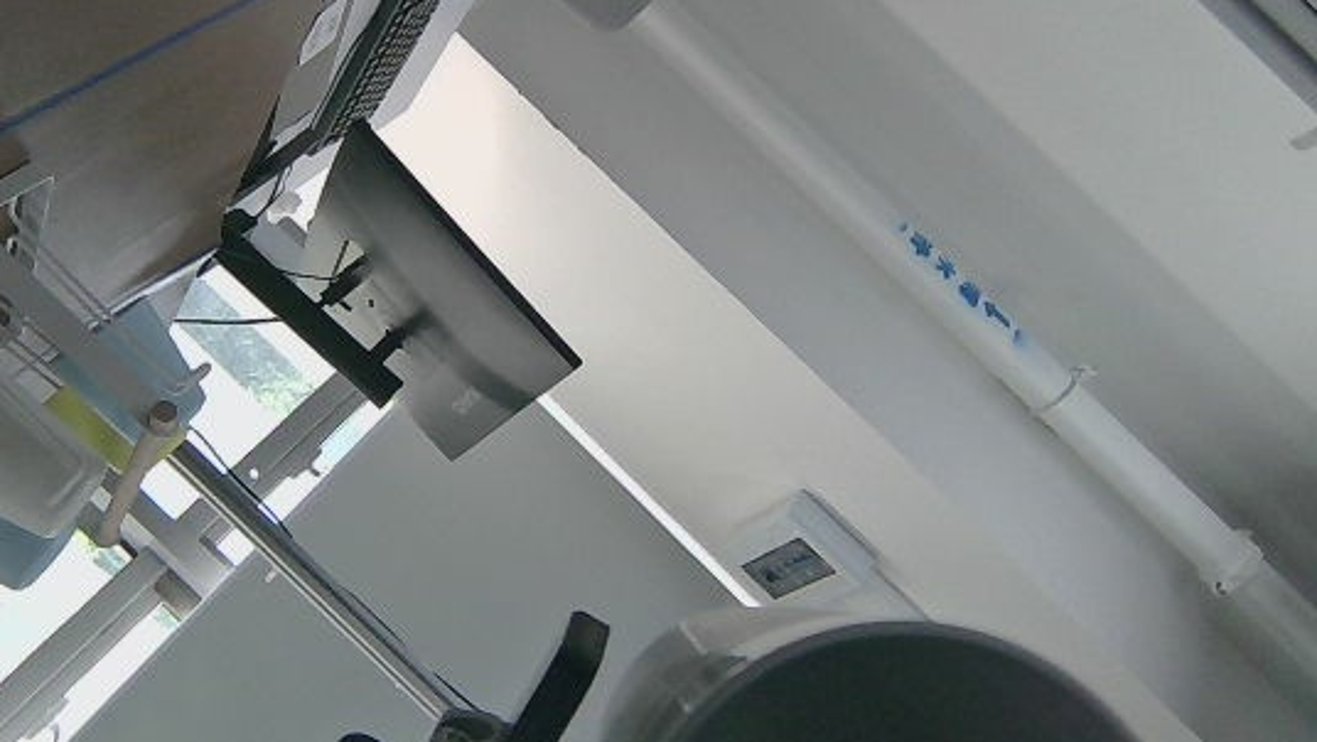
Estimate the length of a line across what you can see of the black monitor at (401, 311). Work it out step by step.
Physical size ≈ 30.5 cm
Edges: (315, 217), (501, 421)
Size in the image = sqrt((501 - 315)^2 + (421 - 217)^2) = 276 px
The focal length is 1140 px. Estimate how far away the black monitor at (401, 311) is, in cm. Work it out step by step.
Depth = focal length * physical size / size in the image = 1140 * 30.5 / 276 = 126.0 cm
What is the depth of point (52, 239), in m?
0.803
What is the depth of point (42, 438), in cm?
67.8
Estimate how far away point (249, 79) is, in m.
0.864
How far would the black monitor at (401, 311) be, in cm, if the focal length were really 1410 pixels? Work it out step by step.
Depth = focal length * physical size / size in the image = 1410 * 30.5 / 276 = 155.8 cm
